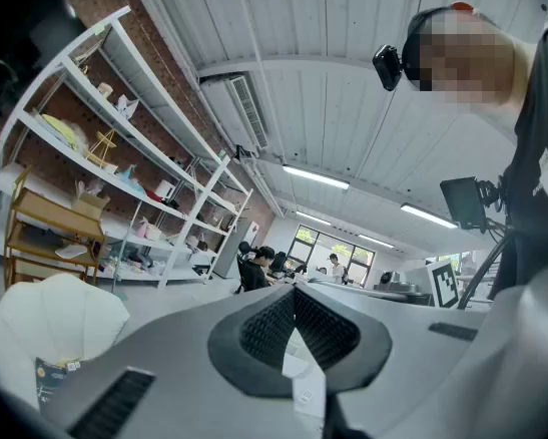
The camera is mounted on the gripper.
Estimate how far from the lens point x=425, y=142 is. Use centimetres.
119.8 centimetres
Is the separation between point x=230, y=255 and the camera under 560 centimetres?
Yes
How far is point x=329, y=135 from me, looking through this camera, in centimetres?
196.2 centimetres
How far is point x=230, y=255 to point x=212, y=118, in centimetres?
281.4 centimetres
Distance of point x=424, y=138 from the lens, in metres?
1.165 metres
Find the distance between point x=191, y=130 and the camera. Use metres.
1.375 metres
